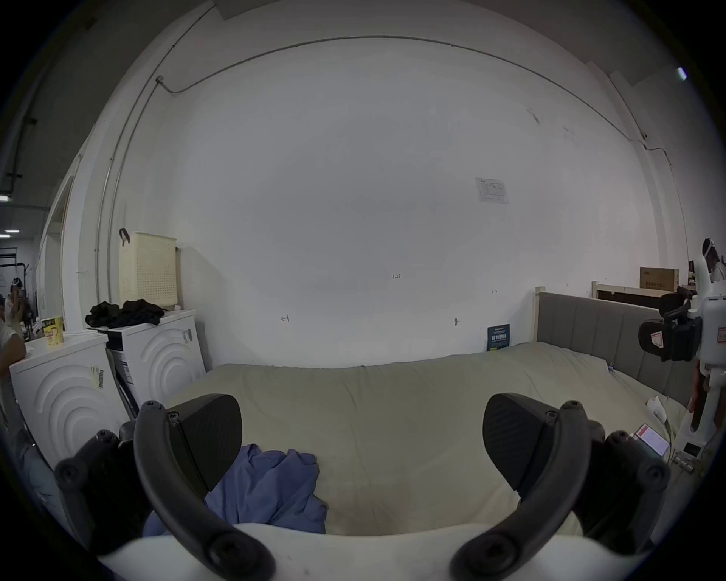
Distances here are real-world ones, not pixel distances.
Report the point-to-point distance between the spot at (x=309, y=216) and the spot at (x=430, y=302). 83.2cm
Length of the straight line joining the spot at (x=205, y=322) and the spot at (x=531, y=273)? 220.6cm
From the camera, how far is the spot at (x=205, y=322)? 119.5cm
